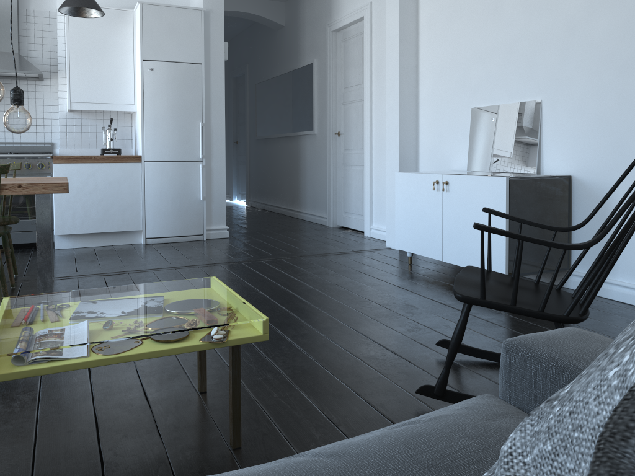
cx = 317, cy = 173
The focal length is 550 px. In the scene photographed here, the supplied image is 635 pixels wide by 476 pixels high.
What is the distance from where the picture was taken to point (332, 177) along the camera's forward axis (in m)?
6.59

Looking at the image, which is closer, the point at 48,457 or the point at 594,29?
the point at 48,457

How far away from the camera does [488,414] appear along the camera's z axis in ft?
3.30

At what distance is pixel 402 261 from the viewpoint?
4.48m

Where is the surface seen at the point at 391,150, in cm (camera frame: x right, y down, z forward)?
(69, -21, 505)

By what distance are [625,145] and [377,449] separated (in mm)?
2892

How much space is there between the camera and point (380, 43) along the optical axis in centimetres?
558

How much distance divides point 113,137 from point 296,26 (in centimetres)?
311

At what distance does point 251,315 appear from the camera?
24.5ft

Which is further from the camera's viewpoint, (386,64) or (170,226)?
(170,226)

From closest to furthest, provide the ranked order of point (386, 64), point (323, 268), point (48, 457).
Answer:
point (48, 457) → point (323, 268) → point (386, 64)

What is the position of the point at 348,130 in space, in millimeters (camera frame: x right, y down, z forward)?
(356, -494, 6342)

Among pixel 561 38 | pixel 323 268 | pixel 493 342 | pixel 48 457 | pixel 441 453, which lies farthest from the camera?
pixel 323 268

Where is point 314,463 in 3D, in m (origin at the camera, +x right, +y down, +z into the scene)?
(0.00, 0.47, 0.88)

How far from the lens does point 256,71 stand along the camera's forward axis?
9116 mm

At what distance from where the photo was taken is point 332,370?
7.18 ft

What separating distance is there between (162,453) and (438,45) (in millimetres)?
3973

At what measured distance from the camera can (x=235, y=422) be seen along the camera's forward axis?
160cm

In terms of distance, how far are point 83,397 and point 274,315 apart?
3.82ft

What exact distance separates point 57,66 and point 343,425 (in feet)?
17.4

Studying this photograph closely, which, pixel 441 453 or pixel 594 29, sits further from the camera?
pixel 594 29

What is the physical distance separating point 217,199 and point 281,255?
4.43ft

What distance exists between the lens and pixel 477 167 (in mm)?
4227
